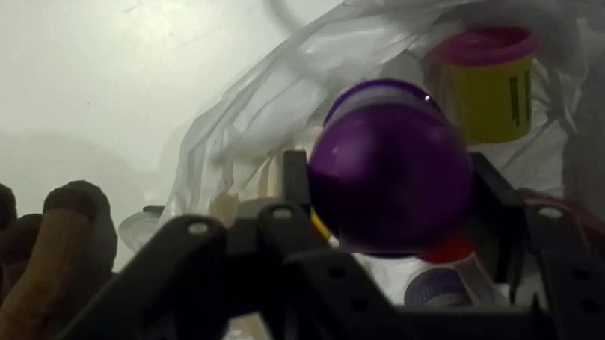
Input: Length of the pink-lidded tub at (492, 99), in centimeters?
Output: 6.5 cm
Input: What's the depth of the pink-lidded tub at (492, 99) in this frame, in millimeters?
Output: 295 mm
